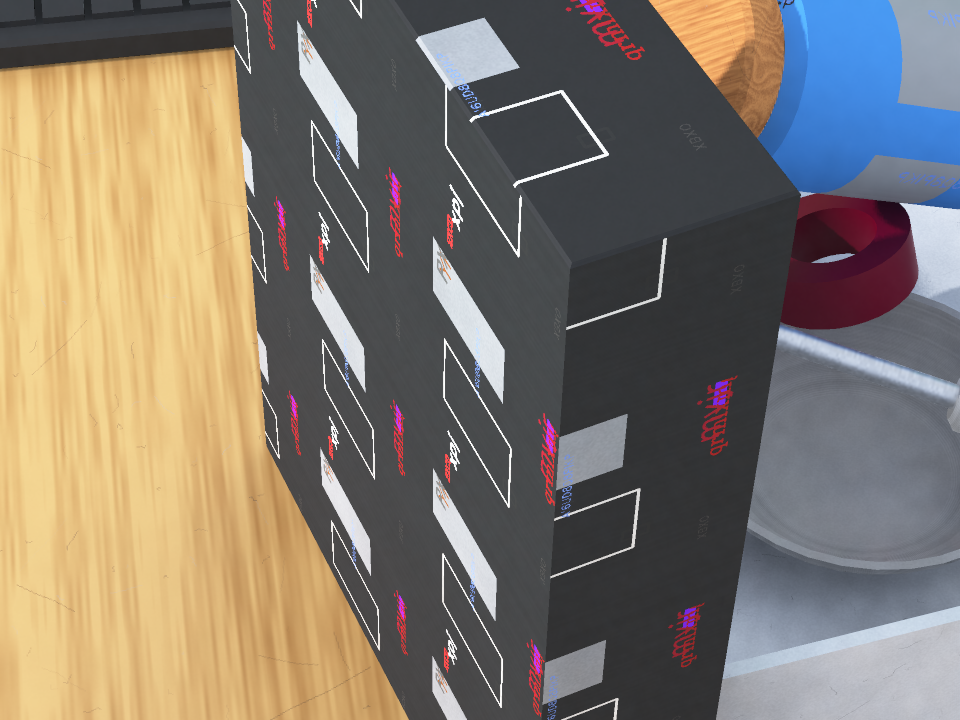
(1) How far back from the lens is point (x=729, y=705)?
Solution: 65.5 cm
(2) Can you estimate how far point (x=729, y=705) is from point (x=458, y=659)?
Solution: 7.7 cm
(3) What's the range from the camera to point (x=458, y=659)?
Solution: 64.2 cm
